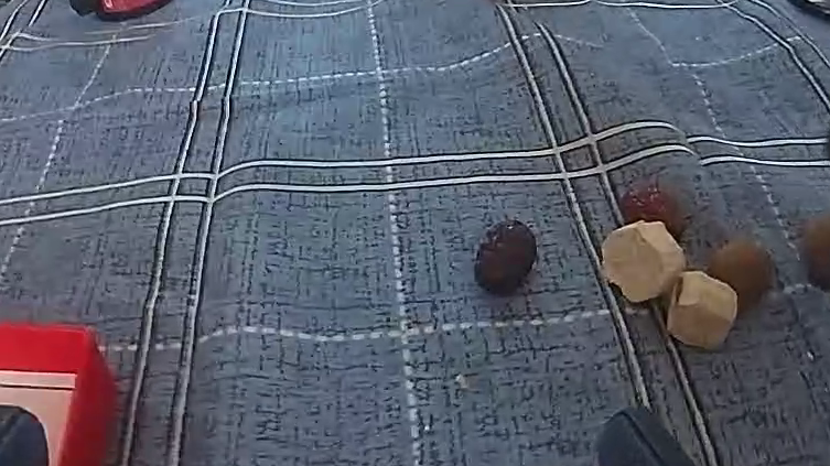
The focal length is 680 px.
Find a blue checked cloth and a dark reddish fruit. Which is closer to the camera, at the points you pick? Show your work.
Blue checked cloth: pixel (288, 155), depth ≈ 27.5 cm
Dark reddish fruit: pixel (505, 255), depth ≈ 21.1 cm
Comparison: 21.1 < 27.5
Answer: dark reddish fruit
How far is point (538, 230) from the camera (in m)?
0.231
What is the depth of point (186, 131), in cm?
30.1
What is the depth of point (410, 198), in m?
0.252
